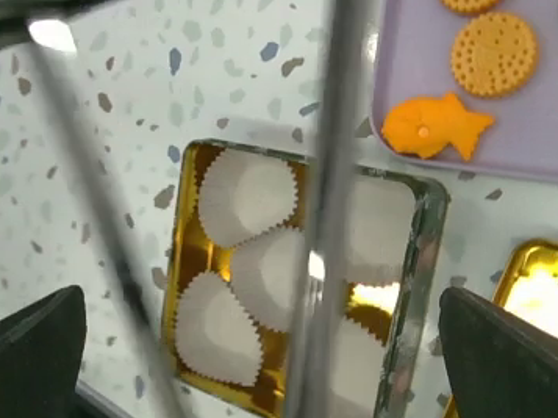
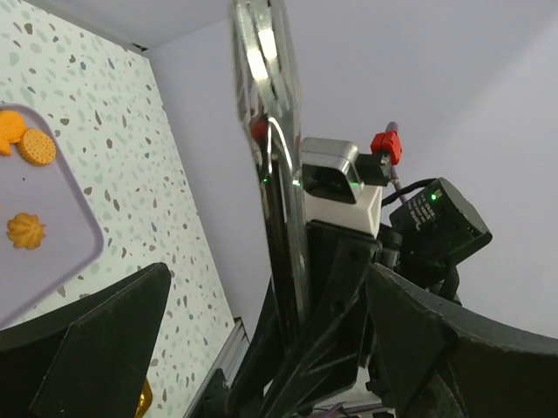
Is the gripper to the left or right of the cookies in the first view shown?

Left.

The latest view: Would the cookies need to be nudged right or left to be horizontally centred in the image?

Right.

